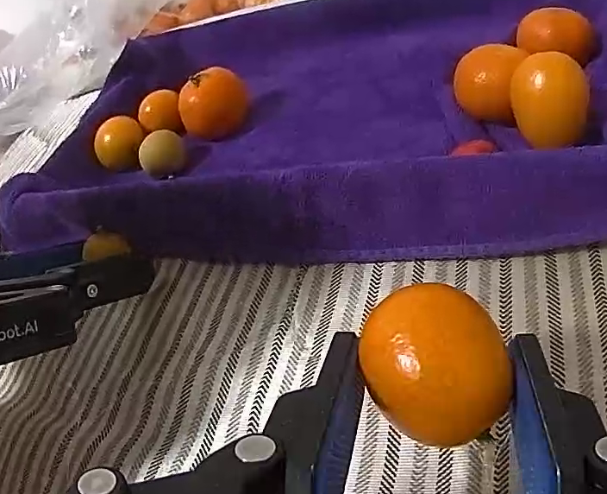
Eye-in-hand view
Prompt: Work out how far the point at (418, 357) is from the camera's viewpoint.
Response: Roughly 100 millimeters.

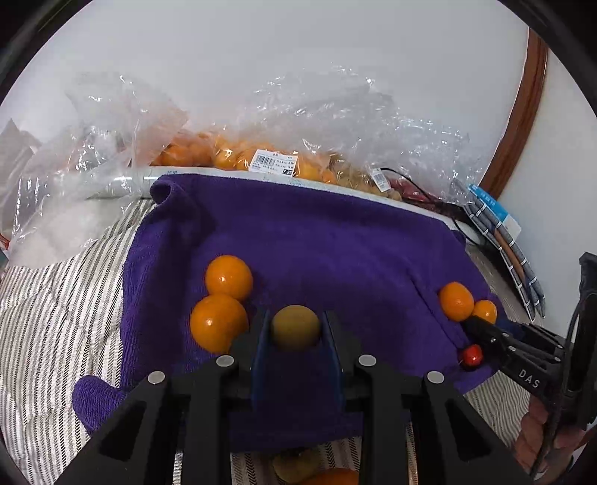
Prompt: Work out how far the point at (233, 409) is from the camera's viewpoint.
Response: Roughly 64 millimeters.

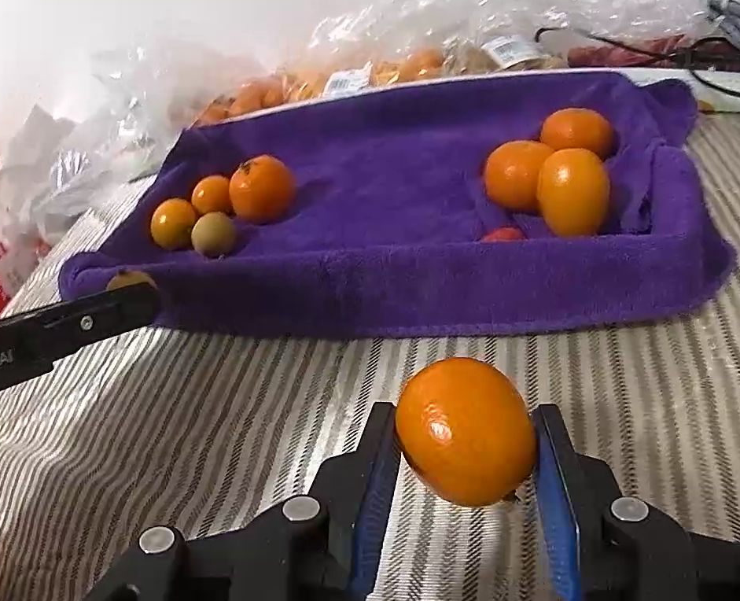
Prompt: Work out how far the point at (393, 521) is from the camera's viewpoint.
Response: Roughly 141 millimeters.

